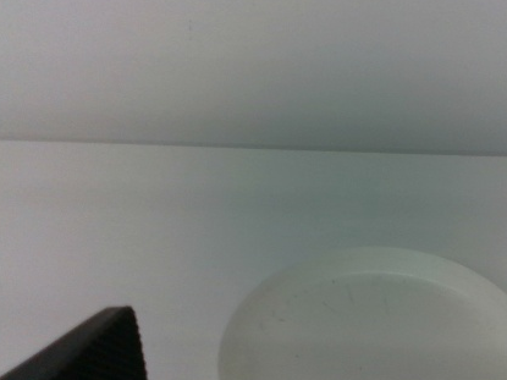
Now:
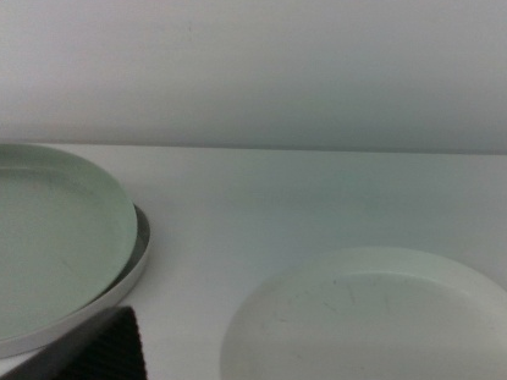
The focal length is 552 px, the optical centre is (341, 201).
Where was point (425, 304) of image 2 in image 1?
[424, 304]
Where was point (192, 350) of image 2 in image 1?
[190, 349]
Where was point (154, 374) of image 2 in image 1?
[153, 374]
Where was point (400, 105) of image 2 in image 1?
[398, 105]
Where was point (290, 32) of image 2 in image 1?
[288, 31]
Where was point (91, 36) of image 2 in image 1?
[88, 33]
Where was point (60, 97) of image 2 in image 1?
[57, 95]
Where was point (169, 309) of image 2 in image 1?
[166, 309]
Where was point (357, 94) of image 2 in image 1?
[355, 94]
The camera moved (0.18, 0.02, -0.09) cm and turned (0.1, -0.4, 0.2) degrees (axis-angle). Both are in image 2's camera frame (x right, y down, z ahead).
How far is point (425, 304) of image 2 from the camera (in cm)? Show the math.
Match in image 1: (424, 304)
Lens distortion: small
With the camera's turn undone = (424, 304) rotated by (-0.1, 0.4, -0.2) degrees = (428, 305)
Parallax in x = 428 - 425 = 3 px, too small to triangulate
Depth ≈ 37.7 cm
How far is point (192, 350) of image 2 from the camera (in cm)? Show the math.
Match in image 1: (190, 349)
Lens distortion: small
With the camera's turn undone = (190, 349) rotated by (-0.1, 0.4, -0.2) degrees = (195, 350)
Parallax in x = 195 - 192 = 3 px, too small to triangulate
Depth ≈ 34.3 cm
